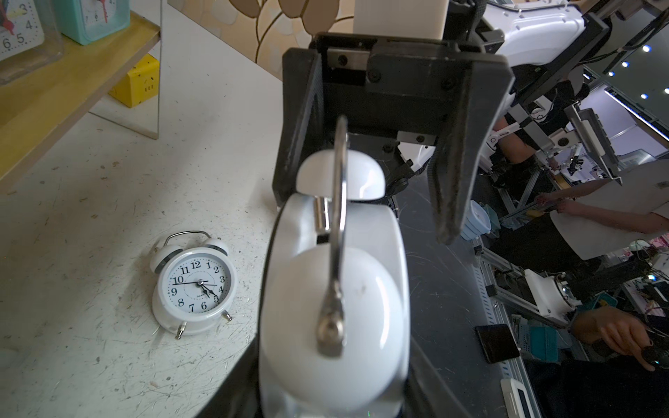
When the teal clock at (89, 19) is dragged toward the photo's centre, which side of it leads, right or left?
right
If the robot grabbed at the view's centre and missed the teal clock at (89, 19), which way should the next attempt move, right or left?
left
From the camera's view, if the gripper moved a little rightward, would the space between it and the yellow cube at (136, 89) get smaller or larger?
larger
